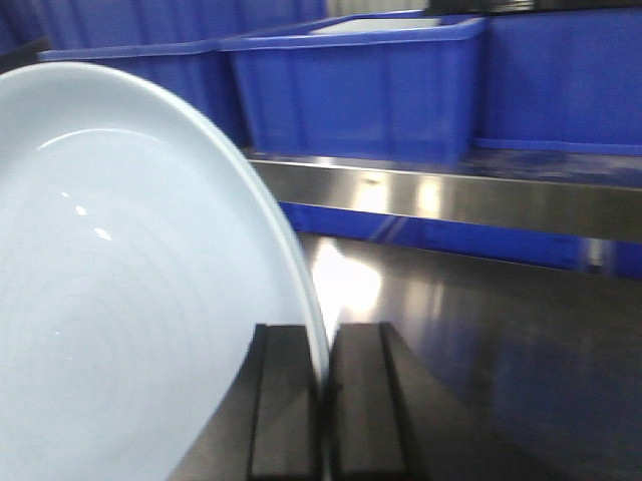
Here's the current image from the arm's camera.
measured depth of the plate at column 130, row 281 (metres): 0.153
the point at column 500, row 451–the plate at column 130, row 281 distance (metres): 0.119
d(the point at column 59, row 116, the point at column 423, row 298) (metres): 0.461
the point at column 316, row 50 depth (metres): 0.632
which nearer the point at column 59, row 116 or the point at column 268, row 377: point at column 268, row 377
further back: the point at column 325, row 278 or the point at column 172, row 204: point at column 325, row 278
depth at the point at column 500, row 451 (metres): 0.071
